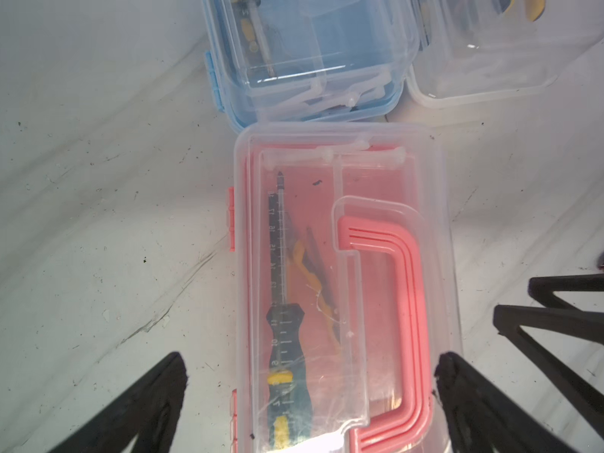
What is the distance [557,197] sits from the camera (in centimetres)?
30.2

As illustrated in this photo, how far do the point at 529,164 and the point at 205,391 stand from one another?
44.8cm

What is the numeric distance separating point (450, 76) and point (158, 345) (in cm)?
37.1

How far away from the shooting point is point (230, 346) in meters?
0.266

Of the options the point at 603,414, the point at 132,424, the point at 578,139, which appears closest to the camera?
the point at 132,424

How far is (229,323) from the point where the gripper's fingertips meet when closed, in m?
0.195

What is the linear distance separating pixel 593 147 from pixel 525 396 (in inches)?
12.27

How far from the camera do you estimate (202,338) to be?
0.870ft

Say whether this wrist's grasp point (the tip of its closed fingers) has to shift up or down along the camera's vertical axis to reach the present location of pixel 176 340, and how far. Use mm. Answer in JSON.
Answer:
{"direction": "down", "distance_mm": 58}

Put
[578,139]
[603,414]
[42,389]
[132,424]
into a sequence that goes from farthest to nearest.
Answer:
1. [578,139]
2. [42,389]
3. [603,414]
4. [132,424]

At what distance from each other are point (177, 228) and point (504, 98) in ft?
1.398

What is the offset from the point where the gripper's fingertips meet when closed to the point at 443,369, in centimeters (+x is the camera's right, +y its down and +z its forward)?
(4.6, -0.1, -0.6)

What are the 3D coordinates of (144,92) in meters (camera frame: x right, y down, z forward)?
(-0.171, -0.138, 0.287)

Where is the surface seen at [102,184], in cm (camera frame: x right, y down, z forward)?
(-20.6, -4.1, 27.6)

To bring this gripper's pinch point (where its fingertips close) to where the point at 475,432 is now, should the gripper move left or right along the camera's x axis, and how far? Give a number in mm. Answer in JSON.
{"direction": "right", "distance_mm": 48}

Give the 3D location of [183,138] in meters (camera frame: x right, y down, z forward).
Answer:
(-0.128, -0.090, 0.284)

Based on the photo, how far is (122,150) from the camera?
0.280 metres

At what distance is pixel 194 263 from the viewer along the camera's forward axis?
0.272 m

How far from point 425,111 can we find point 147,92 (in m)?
0.321

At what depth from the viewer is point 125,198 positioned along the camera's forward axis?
275mm

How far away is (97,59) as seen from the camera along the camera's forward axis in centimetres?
28.9

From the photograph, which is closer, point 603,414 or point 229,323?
point 603,414

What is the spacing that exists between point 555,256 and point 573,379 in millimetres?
220

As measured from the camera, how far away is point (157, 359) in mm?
261

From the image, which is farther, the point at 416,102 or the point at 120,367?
the point at 416,102

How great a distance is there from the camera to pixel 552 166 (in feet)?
1.003

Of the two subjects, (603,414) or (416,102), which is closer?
(603,414)
